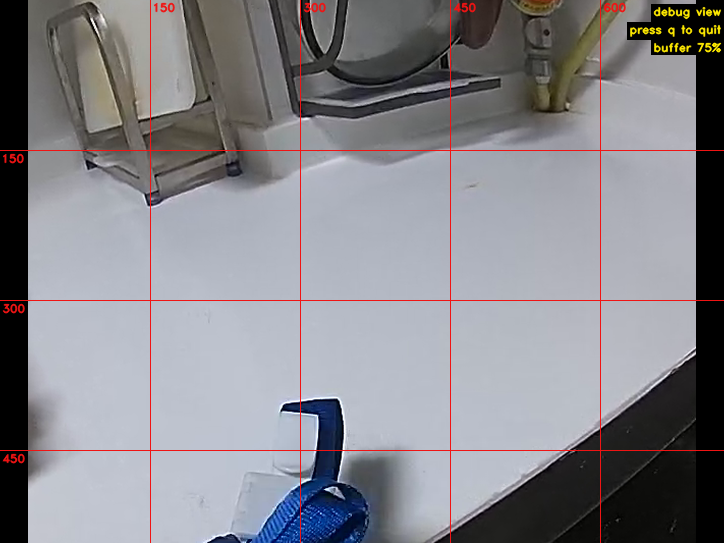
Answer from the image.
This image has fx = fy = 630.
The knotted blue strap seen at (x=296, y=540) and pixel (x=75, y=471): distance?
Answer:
~14.2 centimeters.
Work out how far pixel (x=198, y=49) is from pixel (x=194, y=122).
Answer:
~9.5 centimeters.
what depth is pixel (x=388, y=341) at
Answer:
~26.1 centimeters.
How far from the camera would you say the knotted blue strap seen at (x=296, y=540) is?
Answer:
~10.2 centimeters.
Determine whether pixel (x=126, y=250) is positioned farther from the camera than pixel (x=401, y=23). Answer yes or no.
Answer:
No.
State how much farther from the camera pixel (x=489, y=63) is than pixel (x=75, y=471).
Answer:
~33.5 centimeters.
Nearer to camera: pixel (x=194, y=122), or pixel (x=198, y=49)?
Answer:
Pixel (x=198, y=49).
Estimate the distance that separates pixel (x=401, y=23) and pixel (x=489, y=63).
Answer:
~11.2 centimeters.
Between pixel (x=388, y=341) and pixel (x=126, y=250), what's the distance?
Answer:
~21.5 centimeters.
